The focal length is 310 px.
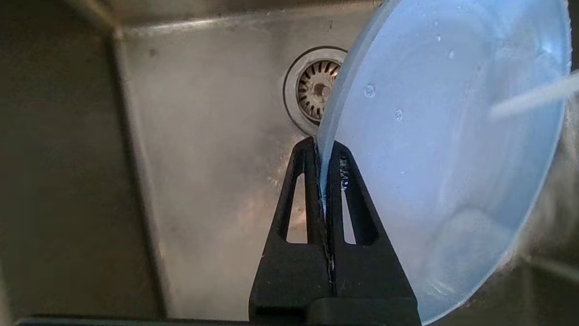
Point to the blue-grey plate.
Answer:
[455, 144]

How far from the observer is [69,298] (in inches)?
7.63

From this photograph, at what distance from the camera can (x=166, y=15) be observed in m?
0.321

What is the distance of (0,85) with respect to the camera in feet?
0.541

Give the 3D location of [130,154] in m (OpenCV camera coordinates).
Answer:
(-0.163, -0.008, 0.320)

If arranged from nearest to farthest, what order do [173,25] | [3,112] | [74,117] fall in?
1. [3,112]
2. [74,117]
3. [173,25]

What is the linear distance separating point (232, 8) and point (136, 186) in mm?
215

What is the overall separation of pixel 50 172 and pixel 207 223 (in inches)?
6.93

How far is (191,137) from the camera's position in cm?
34.5

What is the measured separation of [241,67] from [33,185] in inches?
9.29

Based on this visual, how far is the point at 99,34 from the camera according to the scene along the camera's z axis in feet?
0.965

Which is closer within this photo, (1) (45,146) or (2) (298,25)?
(1) (45,146)

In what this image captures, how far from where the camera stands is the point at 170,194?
339 mm

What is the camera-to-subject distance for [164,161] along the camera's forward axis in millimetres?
337

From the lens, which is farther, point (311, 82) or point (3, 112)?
point (311, 82)

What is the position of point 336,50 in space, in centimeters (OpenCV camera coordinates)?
(5.7, -13.7, 38.4)

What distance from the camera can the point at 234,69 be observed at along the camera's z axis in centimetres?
35.5

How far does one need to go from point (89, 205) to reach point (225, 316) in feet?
0.689
